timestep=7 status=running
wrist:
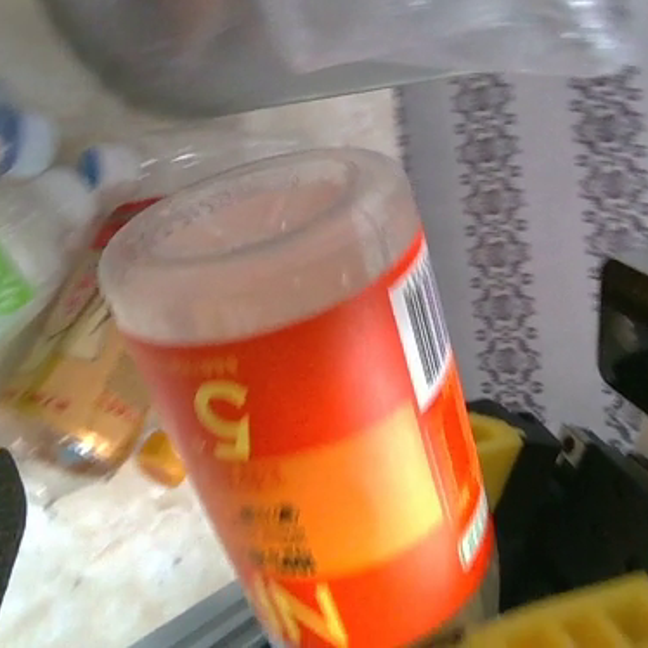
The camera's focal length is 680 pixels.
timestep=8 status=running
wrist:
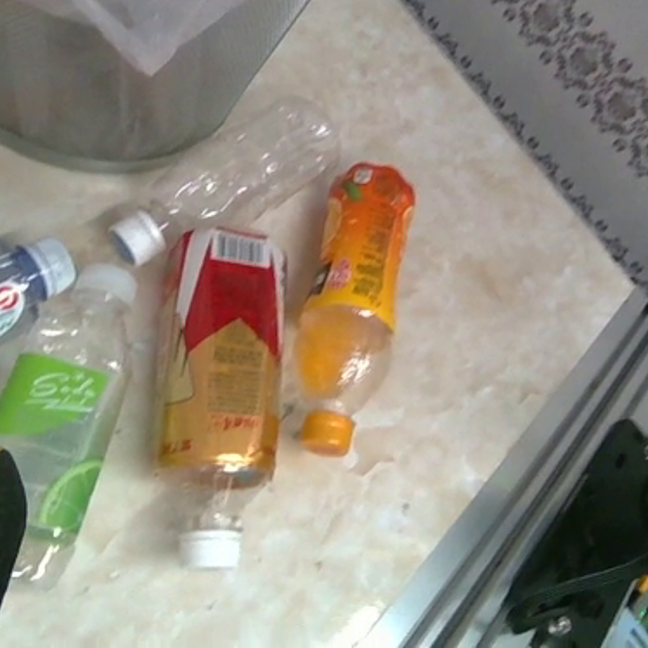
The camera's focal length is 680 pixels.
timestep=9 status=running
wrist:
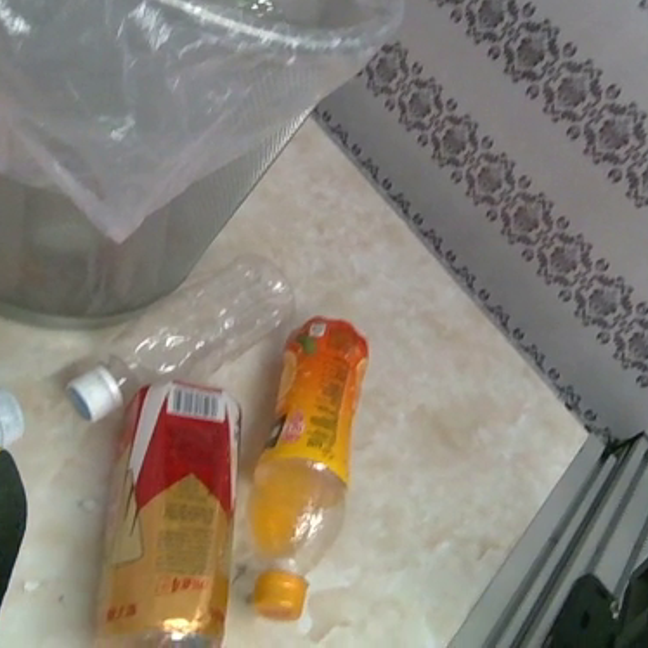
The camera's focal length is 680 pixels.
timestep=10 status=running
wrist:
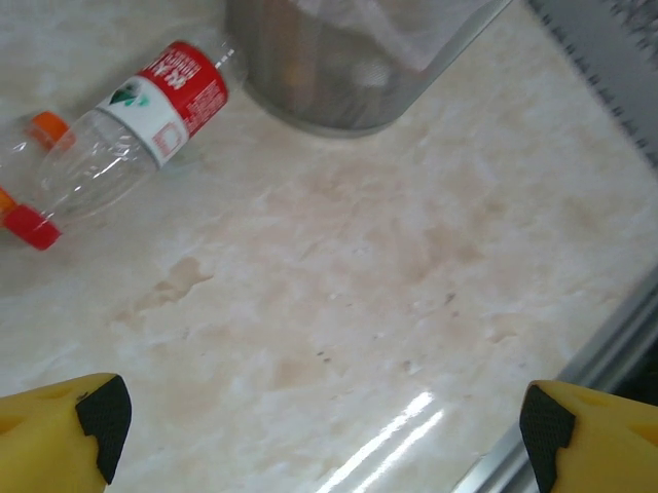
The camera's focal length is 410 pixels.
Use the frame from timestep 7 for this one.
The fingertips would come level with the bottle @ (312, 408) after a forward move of 1.6 centimetres.
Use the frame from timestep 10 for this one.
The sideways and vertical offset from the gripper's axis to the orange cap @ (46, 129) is 21.0 centimetres to the left and 2.1 centimetres up.
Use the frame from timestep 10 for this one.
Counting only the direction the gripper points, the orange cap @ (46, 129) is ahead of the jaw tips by 23.9 centimetres.
